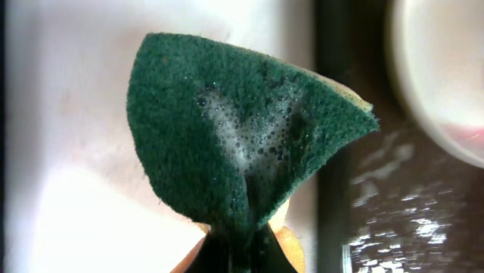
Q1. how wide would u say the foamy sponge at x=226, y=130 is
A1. approximately 2.7 inches

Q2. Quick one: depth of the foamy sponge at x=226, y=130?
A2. approximately 3.2 inches

